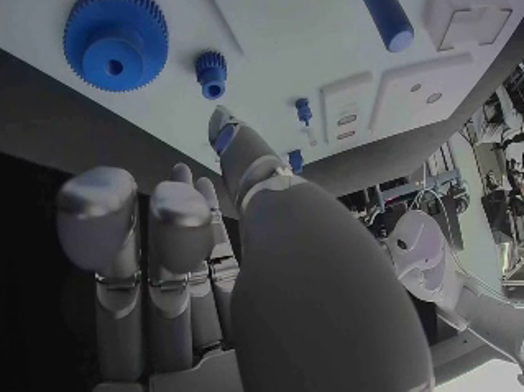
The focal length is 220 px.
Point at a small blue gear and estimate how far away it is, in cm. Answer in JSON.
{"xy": [210, 71], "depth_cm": 12.6}
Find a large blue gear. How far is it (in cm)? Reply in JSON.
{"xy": [117, 37], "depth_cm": 7.9}
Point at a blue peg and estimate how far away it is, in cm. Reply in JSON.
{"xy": [384, 6], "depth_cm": 7.7}
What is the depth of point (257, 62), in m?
0.134
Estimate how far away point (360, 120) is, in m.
0.243
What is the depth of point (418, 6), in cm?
10.6
